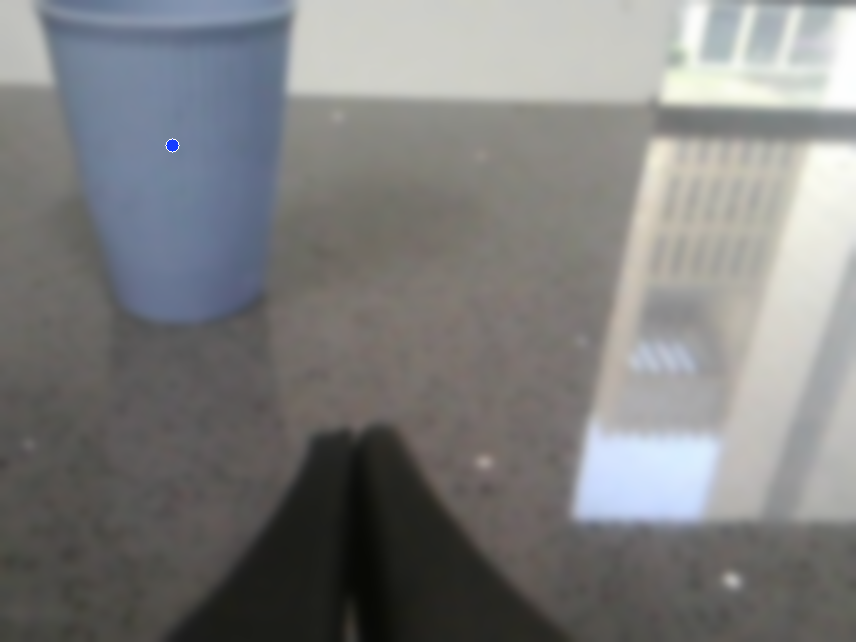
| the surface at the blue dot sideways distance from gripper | left: 6 centimetres |
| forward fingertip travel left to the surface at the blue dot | 15 centimetres |
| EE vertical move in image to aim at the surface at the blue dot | up |
